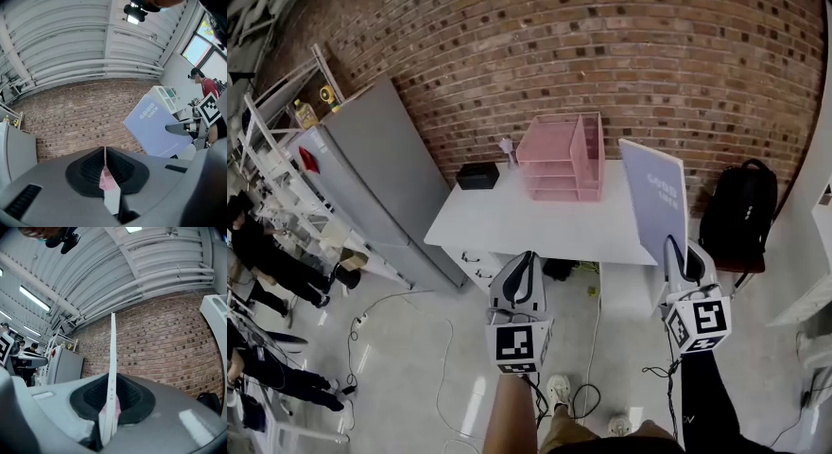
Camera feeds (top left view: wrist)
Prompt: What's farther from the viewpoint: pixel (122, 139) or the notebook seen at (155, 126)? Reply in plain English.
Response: Pixel (122, 139) is further away.

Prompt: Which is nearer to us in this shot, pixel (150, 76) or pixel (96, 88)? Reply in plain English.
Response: Pixel (96, 88) is the nearer one.

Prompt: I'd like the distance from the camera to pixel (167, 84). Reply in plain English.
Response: Approximately 189.0 centimetres.

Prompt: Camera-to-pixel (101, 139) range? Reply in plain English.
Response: The camera is 91.6 centimetres from pixel (101, 139).

